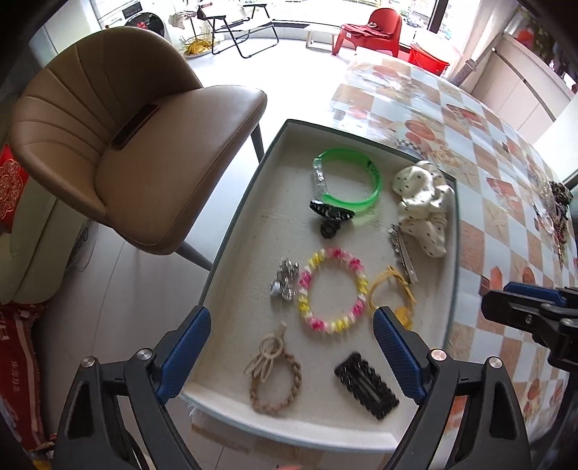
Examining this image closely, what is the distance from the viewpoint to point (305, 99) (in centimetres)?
107.0

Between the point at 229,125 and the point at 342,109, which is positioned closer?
the point at 342,109

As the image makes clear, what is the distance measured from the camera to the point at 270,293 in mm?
186

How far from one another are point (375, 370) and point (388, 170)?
8.31 inches

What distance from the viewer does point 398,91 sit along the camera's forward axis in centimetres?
29.7

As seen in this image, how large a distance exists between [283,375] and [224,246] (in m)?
0.121

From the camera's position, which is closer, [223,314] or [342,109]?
[223,314]

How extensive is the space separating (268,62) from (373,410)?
187.5 centimetres

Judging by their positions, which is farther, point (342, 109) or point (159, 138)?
point (159, 138)

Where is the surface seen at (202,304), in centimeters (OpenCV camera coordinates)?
(-6.9, 4.5, 15.9)

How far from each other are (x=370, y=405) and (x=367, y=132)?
0.317m

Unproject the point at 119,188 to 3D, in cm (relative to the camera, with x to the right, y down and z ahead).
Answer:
(-39.4, -13.5, 38.6)

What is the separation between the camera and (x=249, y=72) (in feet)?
3.873

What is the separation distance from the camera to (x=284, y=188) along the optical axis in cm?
22.5

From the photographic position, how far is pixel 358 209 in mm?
208

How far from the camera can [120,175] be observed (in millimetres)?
396

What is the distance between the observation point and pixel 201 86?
49.8cm

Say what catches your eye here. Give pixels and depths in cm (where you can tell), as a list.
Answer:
- silver chain [284, 280]
- yellow hair tie [391, 293]
- braided beige tie [275, 376]
- tan leather chair [137, 145]: 42.0 cm
- green bangle [346, 181]
- silver hair clip [402, 253]: 20.0 cm
